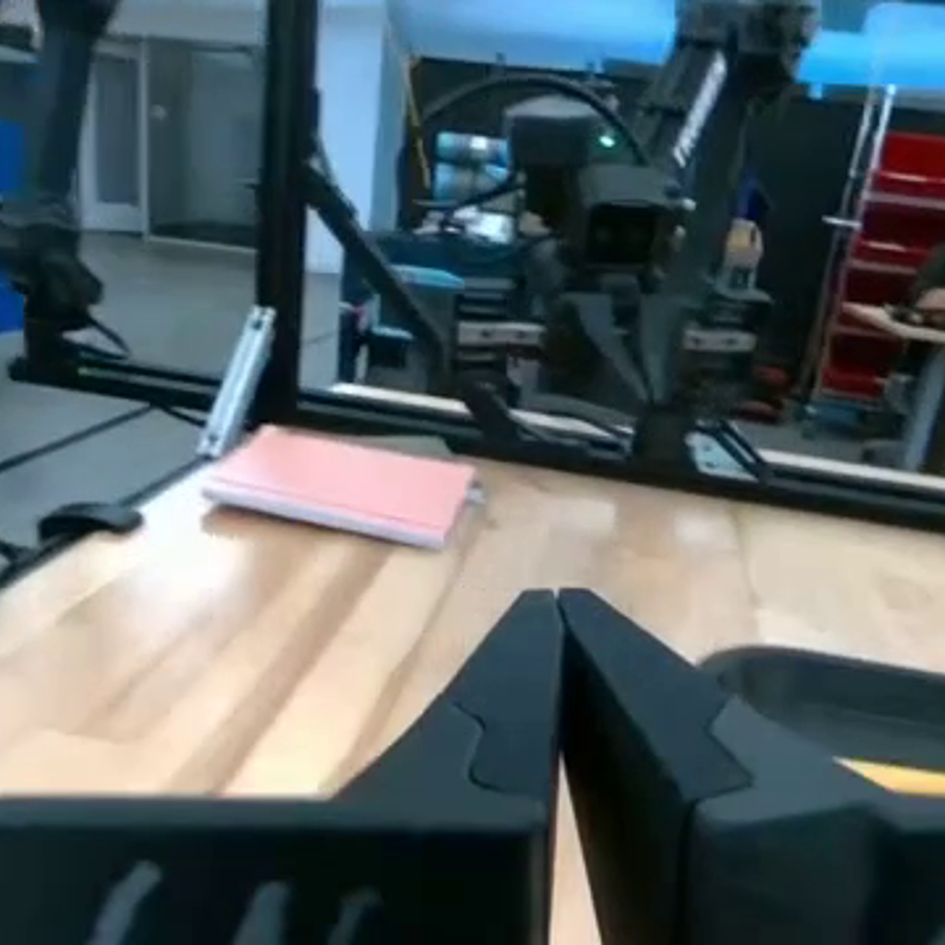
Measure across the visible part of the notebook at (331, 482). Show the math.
Real size ≈ 17.9 cm
Edges: (225, 461), (461, 509)
Apparent size = √((461 - 225)² + (509 - 461)²) = 241 px
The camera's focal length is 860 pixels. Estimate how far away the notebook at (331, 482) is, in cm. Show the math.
Depth = focal length · real size / apparent size = 860 · 17.9 / 241 = 63.9 cm
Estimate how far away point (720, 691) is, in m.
0.08
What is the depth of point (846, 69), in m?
3.65
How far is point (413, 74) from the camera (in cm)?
429.5
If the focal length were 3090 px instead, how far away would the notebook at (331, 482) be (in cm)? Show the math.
Depth = focal length · real size / apparent size = 3090 · 17.9 / 241 = 229.5 cm
